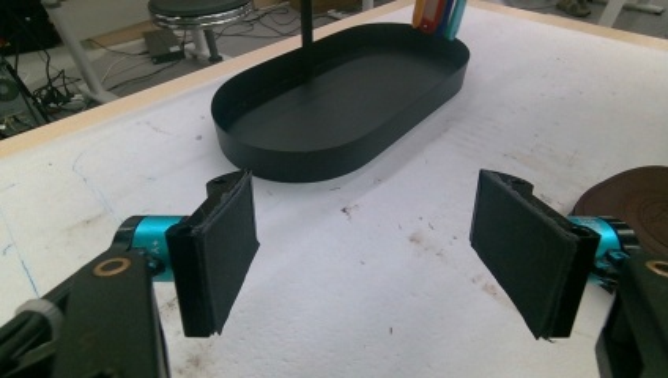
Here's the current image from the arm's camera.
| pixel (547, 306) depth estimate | 7.6 centimeters |
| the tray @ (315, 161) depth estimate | 24.6 centimeters |
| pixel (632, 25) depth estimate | 223.2 centimeters |
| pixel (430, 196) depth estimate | 25.0 centimeters |
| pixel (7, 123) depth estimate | 119.9 centimeters |
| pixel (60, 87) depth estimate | 160.2 centimeters |
